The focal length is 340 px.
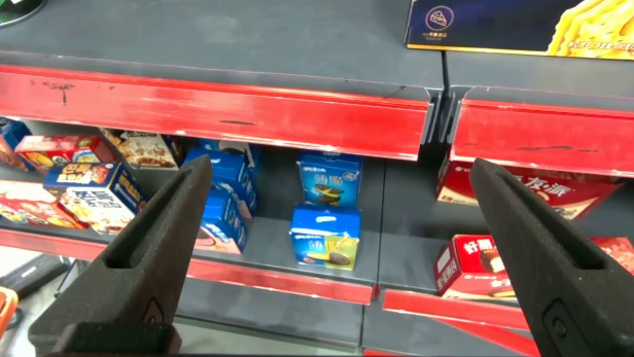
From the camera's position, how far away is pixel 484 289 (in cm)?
49.7

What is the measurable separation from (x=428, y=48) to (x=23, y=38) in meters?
0.306

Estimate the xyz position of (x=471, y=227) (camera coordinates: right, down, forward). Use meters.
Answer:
(0.273, 0.087, 0.592)

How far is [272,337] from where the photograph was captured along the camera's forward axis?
0.778 m

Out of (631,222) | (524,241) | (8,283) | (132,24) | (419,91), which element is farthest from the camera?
(8,283)

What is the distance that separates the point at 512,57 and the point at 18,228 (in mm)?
801

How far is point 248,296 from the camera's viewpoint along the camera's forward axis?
80.2 cm

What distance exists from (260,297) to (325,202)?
1.156ft

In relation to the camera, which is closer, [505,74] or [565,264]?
[565,264]

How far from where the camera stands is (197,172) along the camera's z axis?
11.0 cm

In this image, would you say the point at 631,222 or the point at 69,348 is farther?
the point at 631,222

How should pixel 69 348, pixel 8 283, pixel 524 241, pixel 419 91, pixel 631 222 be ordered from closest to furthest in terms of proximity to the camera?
pixel 69 348 < pixel 524 241 < pixel 419 91 < pixel 631 222 < pixel 8 283

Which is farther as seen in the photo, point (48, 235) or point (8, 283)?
point (8, 283)

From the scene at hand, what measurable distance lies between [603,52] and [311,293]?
1.656 feet

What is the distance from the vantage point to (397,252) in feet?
1.899

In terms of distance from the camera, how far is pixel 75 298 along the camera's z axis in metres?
0.069

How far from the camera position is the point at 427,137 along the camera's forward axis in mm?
228

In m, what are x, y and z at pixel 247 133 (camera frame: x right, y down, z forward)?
(-0.051, -0.033, 0.247)

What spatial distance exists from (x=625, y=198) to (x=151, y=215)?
0.786 m

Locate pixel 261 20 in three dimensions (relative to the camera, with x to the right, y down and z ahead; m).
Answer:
(-0.043, -0.124, 0.263)

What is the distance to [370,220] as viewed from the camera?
613 mm

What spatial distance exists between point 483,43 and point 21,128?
805 mm

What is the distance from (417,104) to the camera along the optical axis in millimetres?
210
